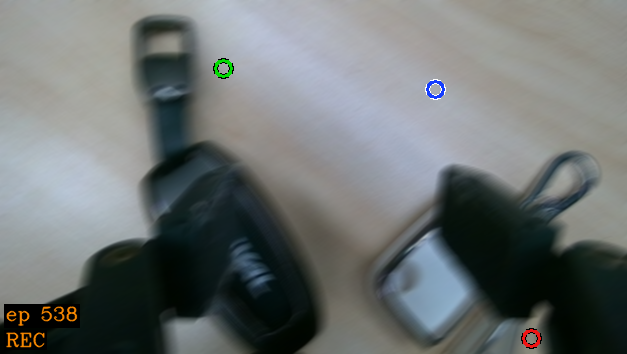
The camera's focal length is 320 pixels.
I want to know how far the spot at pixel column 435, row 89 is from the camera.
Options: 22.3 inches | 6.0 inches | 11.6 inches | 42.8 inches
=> 6.0 inches
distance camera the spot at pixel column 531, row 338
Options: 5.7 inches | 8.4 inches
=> 5.7 inches
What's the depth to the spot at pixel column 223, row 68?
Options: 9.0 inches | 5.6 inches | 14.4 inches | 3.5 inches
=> 5.6 inches
